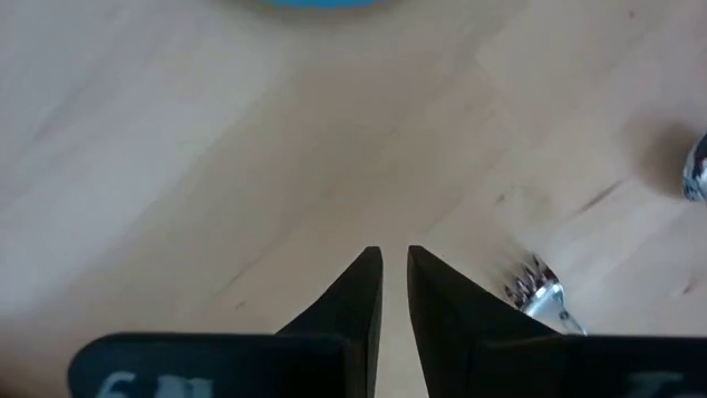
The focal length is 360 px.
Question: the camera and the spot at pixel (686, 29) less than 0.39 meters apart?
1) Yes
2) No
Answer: 1

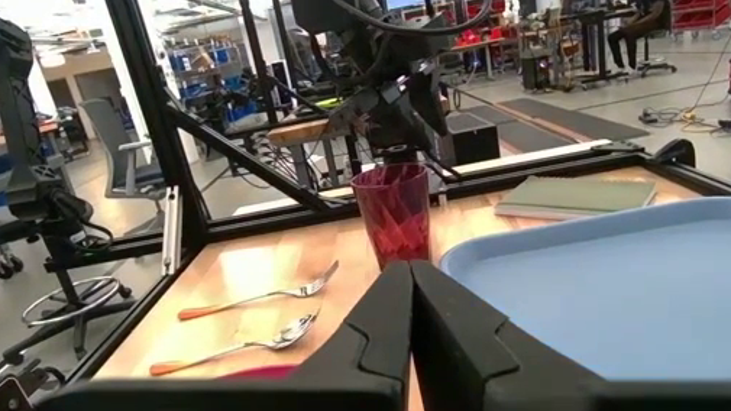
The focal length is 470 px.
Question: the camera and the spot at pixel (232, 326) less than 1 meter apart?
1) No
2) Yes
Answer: 2

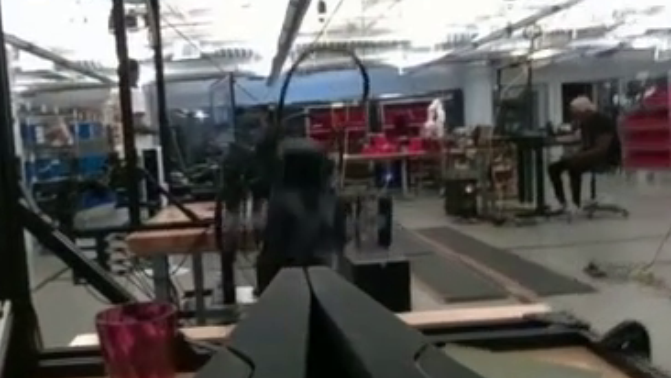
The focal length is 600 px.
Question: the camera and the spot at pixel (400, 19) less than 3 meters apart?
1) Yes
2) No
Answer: 2

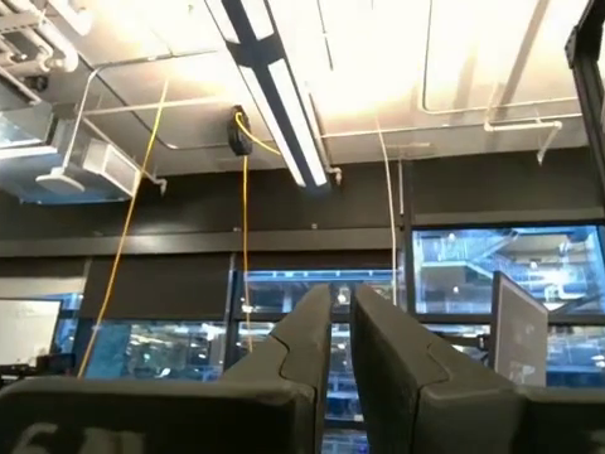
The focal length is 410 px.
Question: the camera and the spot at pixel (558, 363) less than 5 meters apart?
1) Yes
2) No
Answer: 1

